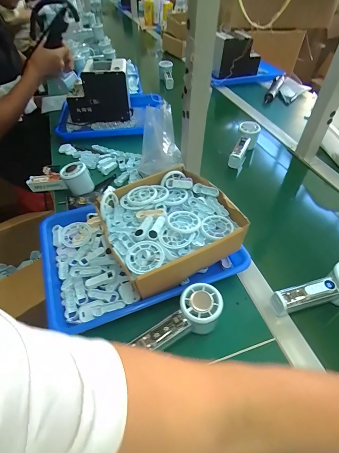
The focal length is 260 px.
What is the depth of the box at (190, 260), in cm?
47.2
